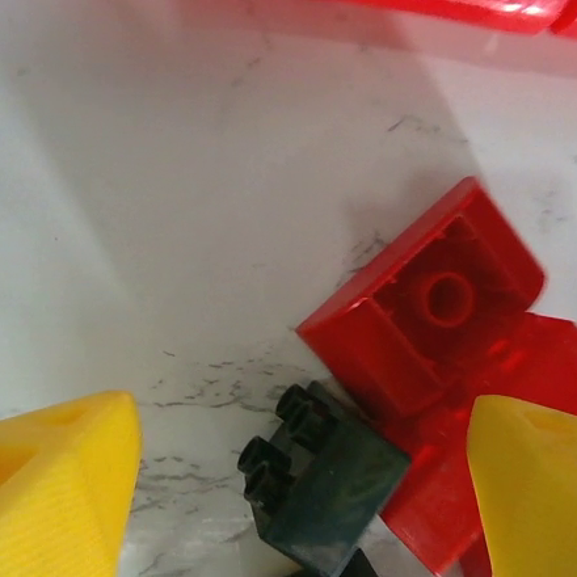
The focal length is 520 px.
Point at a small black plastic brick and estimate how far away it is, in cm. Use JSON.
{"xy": [328, 492], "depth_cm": 10.7}
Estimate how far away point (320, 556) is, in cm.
10.7
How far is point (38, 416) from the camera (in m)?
0.080
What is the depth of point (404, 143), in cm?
14.3
